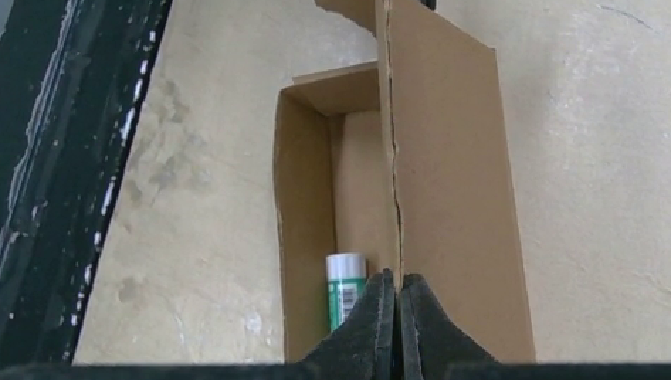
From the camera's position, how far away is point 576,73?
304 mm

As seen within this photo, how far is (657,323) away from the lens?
10.66 inches

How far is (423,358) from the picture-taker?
90 millimetres

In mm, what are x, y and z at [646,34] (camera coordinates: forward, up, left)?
(295, 79, -159)

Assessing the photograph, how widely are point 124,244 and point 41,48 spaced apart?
0.14 meters

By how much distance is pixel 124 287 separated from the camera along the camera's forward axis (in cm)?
36.6

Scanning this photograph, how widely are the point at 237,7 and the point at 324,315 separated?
193 mm

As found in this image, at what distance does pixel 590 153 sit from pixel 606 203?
2.6 cm

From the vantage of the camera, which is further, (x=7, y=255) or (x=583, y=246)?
(x=7, y=255)

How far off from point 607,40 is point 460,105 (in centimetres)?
12.1

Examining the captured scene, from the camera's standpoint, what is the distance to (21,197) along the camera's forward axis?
0.40 meters

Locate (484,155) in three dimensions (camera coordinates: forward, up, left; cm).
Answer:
(24.8, 1.4, -6.1)

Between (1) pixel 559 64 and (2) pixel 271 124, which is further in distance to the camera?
(2) pixel 271 124

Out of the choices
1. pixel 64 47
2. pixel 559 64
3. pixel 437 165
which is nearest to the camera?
pixel 437 165

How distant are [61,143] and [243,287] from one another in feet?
0.50

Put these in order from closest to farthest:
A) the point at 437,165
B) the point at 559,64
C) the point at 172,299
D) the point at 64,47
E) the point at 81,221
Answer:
the point at 437,165 < the point at 559,64 < the point at 172,299 < the point at 81,221 < the point at 64,47

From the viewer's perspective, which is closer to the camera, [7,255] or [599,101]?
[599,101]

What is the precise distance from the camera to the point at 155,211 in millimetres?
369

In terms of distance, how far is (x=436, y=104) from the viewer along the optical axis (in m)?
0.22

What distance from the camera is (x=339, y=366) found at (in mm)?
88

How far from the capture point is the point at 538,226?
0.30m

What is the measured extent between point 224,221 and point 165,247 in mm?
38

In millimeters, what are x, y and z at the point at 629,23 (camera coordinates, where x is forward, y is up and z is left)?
(299, 86, -152)
